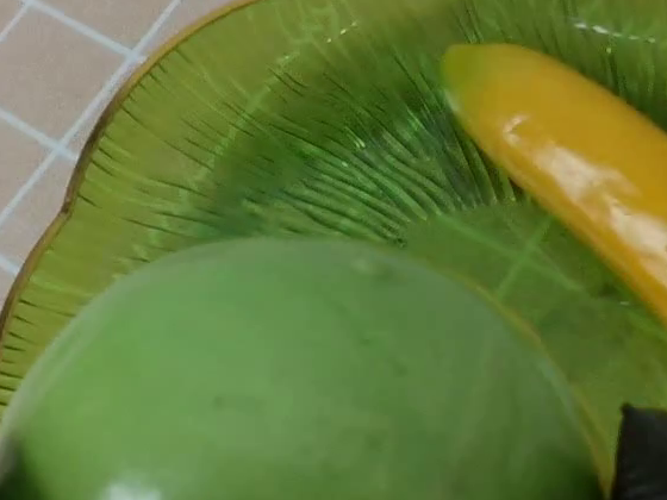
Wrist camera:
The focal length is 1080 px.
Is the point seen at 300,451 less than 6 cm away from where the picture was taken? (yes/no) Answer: No
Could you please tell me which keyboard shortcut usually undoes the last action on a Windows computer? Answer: Ctrl+Z
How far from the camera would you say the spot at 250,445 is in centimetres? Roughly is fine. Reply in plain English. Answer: The depth of the spot at 250,445 is 10 cm.
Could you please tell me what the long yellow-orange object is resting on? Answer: A green, see-through dish
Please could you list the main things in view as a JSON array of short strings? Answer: ["rounded green object", "long yellow-orange object", "translucent green dish", "surface with pale grid lines", "black object at the edge"]
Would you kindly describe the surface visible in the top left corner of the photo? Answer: It is a pinkish-beige surface with a grid of pale lines.
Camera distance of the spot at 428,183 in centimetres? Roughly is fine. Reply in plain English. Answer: The distance from the camera to the spot at 428,183 is 31 cm.
